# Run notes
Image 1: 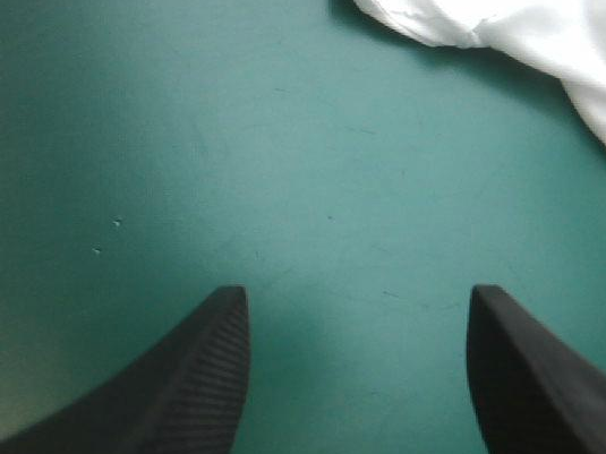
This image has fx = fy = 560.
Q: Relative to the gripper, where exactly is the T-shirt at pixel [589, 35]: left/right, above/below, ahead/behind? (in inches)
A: 4.3 inches right, 1.6 inches up, 6.7 inches forward.
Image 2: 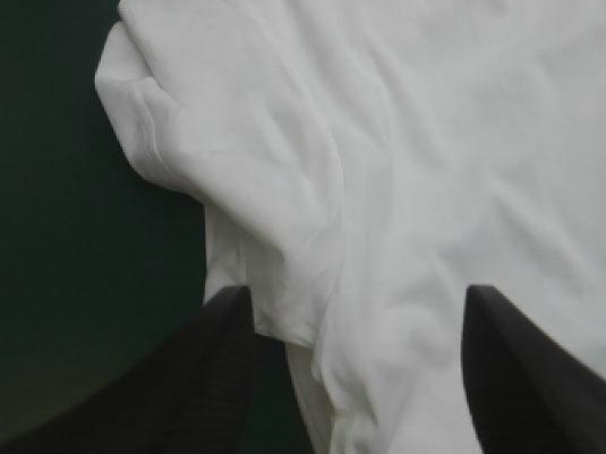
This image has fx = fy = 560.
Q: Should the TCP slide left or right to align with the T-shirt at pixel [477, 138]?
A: Right.
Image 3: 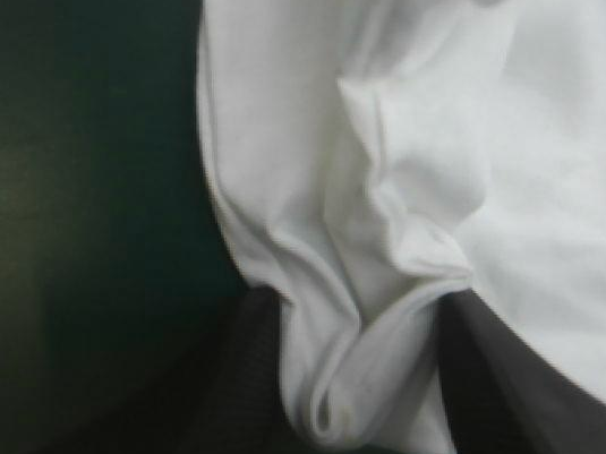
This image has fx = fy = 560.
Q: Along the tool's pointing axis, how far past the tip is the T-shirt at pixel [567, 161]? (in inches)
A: 0.6 inches.
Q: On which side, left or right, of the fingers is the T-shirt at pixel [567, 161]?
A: Right.
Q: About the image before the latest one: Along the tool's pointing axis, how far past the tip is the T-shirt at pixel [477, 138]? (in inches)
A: 6.8 inches.
